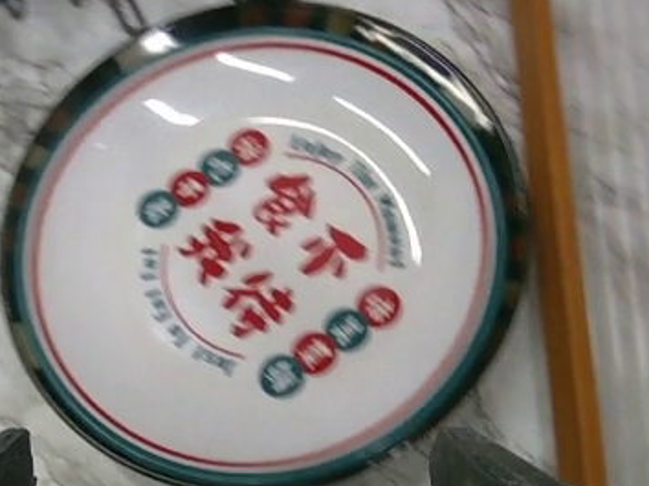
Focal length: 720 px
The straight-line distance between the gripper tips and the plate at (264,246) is 17.3 cm.
